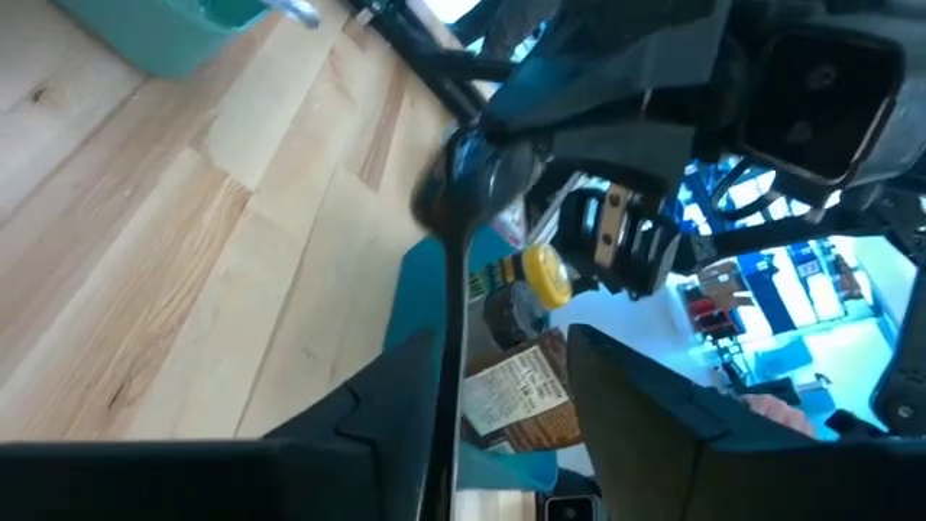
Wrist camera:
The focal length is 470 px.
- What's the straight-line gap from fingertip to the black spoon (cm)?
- 4.7 centimetres
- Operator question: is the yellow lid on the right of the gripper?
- Yes
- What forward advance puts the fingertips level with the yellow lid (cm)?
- 20.8 centimetres
